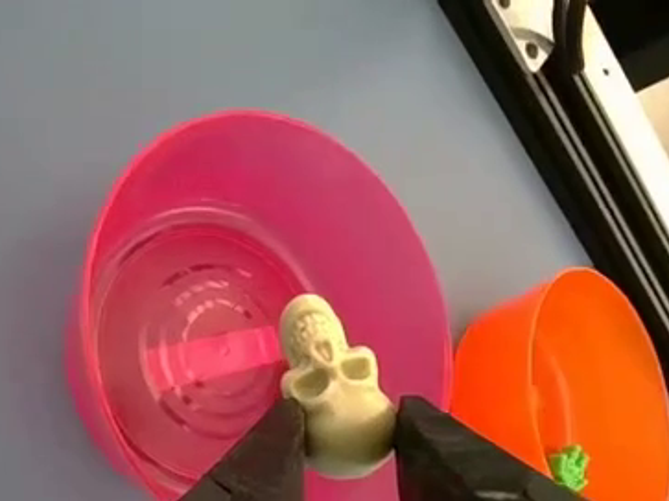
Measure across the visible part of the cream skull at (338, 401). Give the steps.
True size ≈ 3.6 cm
Edge pixels: (300, 295), (364, 474)
Size in the image = √((364 - 300)² + (474 - 295)²) = 190 px
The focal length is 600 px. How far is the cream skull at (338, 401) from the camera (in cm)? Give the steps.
Distance = focal length · true size / size in the image = 600 · 3.6 / 190 = 11.4 cm
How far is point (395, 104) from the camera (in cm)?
27.9
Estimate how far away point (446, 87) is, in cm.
31.0
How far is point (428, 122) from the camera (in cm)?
29.2
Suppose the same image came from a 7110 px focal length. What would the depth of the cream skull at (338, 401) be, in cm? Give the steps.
Distance = focal length · true size / size in the image = 7110 · 3.6 / 190 = 134.7 cm
